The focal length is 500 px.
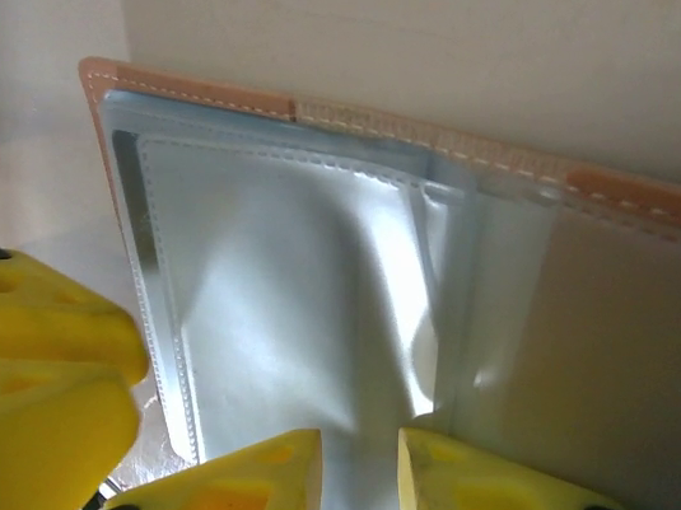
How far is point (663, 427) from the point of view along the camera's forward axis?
0.061 m

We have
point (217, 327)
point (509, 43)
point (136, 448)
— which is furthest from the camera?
point (136, 448)

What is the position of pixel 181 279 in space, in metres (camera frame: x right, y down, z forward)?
(-0.037, 0.006, 0.117)

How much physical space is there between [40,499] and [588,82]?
9.4cm

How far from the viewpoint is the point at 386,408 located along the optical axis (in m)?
0.091

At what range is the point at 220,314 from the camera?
0.113 meters

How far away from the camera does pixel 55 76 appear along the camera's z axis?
132 millimetres

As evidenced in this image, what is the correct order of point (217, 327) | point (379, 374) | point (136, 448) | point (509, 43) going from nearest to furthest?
point (509, 43) → point (379, 374) → point (217, 327) → point (136, 448)

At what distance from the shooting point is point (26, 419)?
0.241 feet

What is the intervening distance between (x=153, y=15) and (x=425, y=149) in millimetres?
64

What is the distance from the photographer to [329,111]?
77mm

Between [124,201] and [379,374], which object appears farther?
[124,201]

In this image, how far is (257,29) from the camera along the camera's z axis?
3.25 inches

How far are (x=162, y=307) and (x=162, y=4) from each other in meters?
0.068

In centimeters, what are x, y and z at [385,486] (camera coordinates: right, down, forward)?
(0.9, 4.7, 10.0)

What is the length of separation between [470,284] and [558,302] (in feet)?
0.041

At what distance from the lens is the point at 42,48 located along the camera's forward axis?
0.131 metres

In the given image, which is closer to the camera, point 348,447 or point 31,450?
point 31,450

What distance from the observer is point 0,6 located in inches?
5.38

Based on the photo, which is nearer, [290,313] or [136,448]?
[290,313]

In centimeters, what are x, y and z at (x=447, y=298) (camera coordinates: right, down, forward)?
(1.6, 0.7, 7.5)

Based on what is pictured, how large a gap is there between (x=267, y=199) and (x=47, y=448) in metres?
0.053
